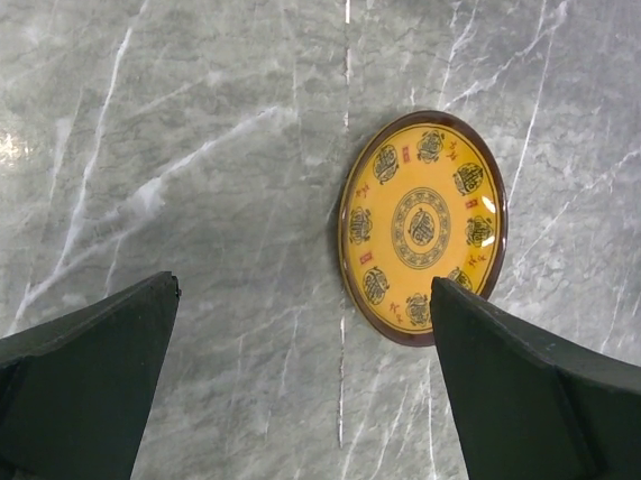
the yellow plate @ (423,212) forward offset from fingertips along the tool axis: 11.9 cm
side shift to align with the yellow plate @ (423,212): Right by 7.4 cm
